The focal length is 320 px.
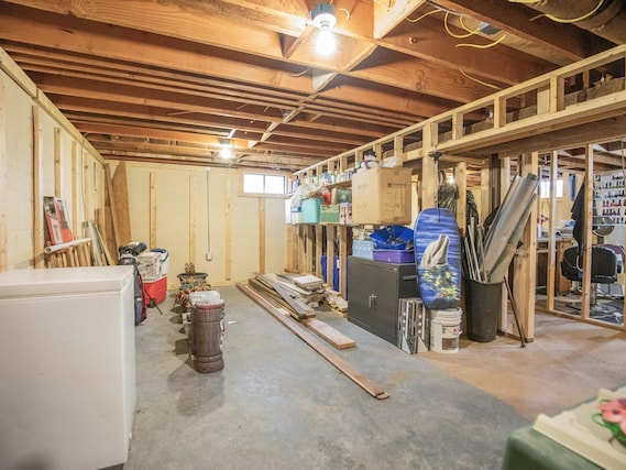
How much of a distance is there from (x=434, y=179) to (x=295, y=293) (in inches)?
101

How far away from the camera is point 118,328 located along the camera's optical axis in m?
1.55

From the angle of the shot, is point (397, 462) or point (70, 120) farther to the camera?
point (70, 120)

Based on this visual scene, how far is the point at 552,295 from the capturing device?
4568 millimetres

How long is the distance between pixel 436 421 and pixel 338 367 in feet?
2.99

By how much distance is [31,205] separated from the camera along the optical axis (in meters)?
2.67

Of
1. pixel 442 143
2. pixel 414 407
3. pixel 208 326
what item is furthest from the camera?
pixel 442 143

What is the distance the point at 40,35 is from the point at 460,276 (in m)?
3.77

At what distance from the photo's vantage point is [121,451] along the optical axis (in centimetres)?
158

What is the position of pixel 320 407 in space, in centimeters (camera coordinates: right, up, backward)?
(5, -117, -219)

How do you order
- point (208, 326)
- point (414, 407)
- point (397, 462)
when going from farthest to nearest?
point (208, 326)
point (414, 407)
point (397, 462)

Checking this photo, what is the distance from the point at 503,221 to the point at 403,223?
39.4 inches

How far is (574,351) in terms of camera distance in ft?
10.4

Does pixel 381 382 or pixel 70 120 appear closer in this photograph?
pixel 381 382

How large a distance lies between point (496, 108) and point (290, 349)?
113 inches

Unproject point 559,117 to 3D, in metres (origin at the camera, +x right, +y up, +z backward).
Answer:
(1.78, 0.85, -2.32)

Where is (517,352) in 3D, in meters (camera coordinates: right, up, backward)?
(1.98, -1.14, -3.12)

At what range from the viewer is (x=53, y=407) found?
1478 mm

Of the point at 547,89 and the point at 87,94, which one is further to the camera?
the point at 87,94

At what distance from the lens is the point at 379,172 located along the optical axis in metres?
3.37

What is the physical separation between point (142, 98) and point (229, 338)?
2.51m

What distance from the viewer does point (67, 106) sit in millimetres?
3229

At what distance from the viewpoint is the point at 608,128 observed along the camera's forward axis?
9.23 ft
